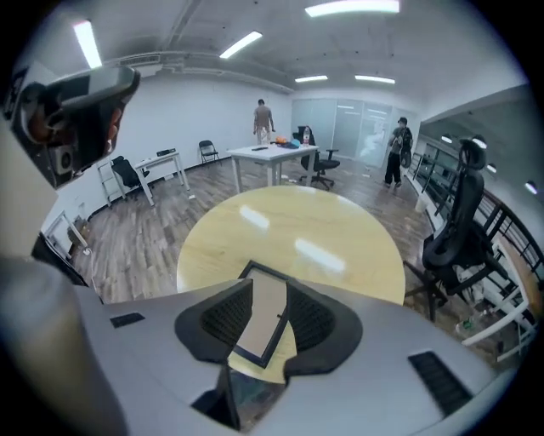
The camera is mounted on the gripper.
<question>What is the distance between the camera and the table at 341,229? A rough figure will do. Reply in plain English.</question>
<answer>About 0.4 m.</answer>
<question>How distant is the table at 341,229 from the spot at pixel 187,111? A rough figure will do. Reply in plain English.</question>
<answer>4.6 m</answer>
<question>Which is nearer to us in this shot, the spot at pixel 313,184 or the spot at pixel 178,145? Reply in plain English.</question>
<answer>The spot at pixel 313,184 is in front.</answer>
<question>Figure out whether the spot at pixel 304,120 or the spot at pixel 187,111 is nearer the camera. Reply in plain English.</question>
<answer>The spot at pixel 187,111 is closer.</answer>
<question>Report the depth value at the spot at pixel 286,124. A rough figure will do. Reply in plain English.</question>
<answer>5.5 m.</answer>
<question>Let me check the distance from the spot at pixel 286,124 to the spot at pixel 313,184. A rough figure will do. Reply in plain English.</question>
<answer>Just about 5.0 m.</answer>
